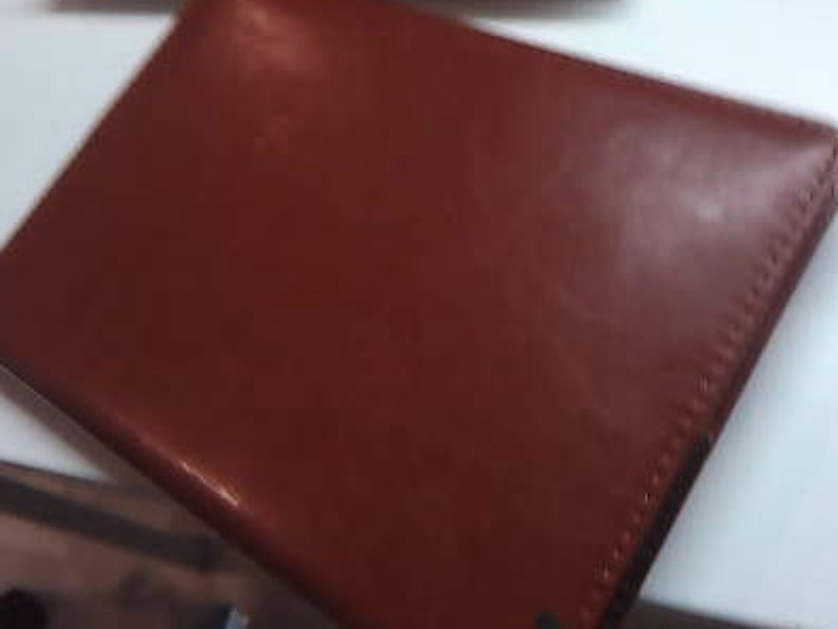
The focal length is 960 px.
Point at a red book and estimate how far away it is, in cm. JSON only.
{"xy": [415, 369], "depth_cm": 22.3}
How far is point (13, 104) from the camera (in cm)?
37.1
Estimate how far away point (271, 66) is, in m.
0.292
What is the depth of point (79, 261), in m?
0.284
